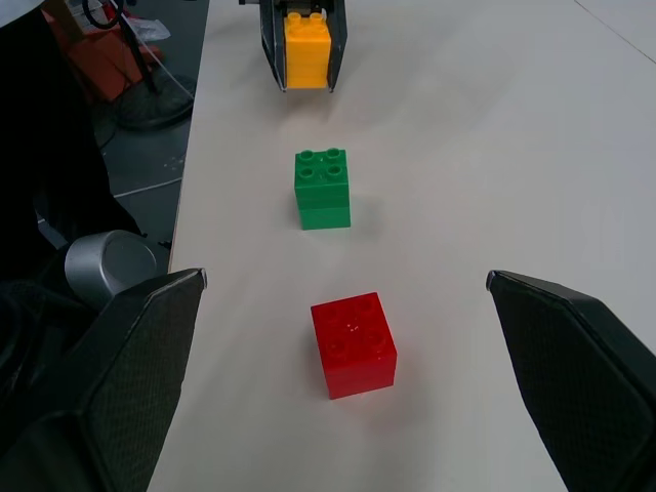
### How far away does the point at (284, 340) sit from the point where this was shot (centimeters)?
Roughly 20.1cm.

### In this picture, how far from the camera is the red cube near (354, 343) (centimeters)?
Roughly 15.4cm.

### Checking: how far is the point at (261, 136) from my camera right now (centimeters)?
Roughly 31.1cm.

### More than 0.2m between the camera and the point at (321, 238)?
Yes.

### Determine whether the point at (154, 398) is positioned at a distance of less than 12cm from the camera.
Yes.

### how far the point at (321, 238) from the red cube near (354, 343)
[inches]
Roughly 3.9in.

